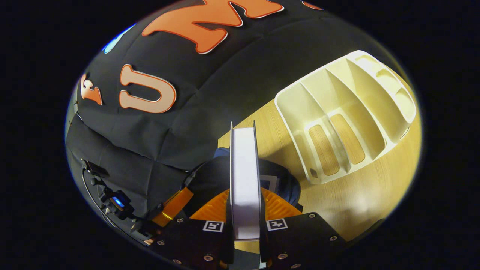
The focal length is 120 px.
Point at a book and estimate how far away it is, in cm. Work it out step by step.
Position in the image: (244, 176)
Edges: (229, 182), (260, 181)
Size in pixels = √((260 − 229)² + (182 − 181)²) = 31 px
True size ≈ 3.3 cm
Depth = focal length × true size / size in pixels = 120 × 3.3 / 31 = 12.8 cm
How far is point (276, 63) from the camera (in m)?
0.363
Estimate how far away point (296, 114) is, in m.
0.326
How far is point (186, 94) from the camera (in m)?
0.433
